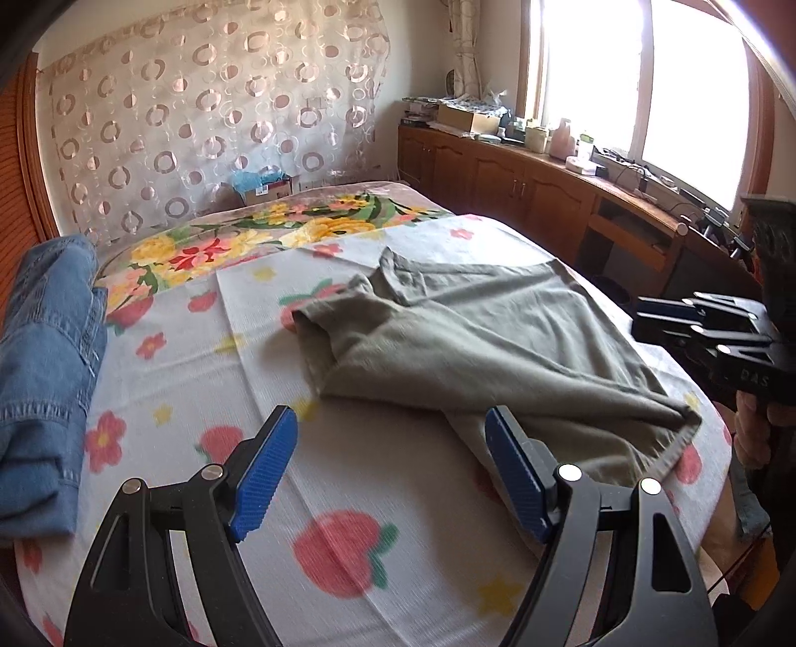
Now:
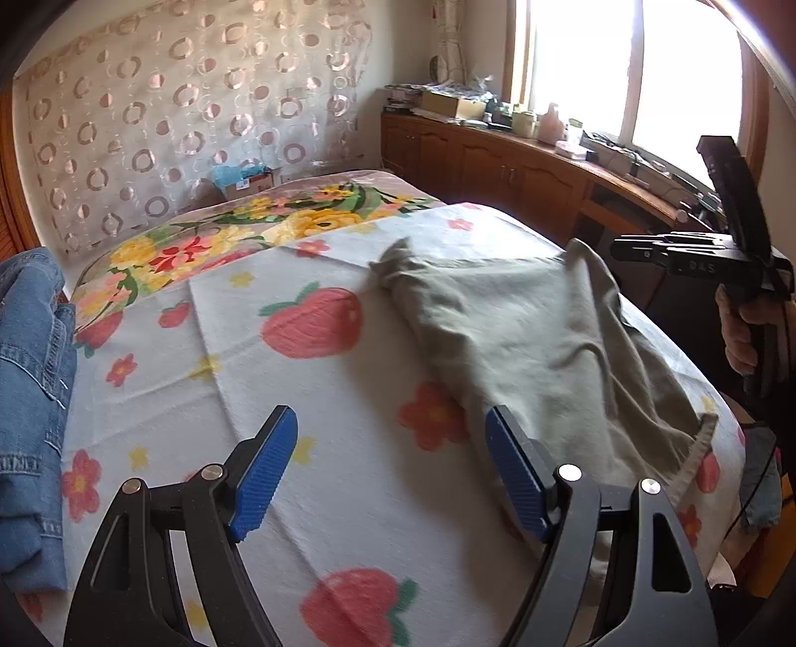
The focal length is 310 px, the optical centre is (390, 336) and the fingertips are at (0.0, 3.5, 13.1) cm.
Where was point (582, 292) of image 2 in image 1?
[567, 299]
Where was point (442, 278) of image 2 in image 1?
[435, 278]
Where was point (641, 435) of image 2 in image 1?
[619, 428]
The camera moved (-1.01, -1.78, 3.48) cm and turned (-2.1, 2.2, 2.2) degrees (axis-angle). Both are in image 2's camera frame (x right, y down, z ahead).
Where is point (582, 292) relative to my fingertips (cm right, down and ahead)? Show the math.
Same point in image 1: (567, 299)
Lens distortion: too large to triangulate
Depth ~ 23.8 cm
Right of the camera ~ 17.3 cm
Down from the camera ~ -3.9 cm
From the fingertips = (right, down, depth) - fingertips = (17.3, -3.9, 23.8) - (0.0, 3.5, 13.1) = (17.3, -7.4, 10.7) cm
Between the fingers? no
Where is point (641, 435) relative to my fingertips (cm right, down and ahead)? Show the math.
Same point in image 1: (619, 428)
Lens distortion: too large to triangulate
Depth ~ 14.5 cm
Right of the camera ~ 16.4 cm
Down from the camera ~ 6.5 cm
From the fingertips = (right, down, depth) - fingertips = (16.4, 6.5, 14.5) - (0.0, 3.5, 13.1) = (16.4, 3.0, 1.4) cm
Between the fingers? no
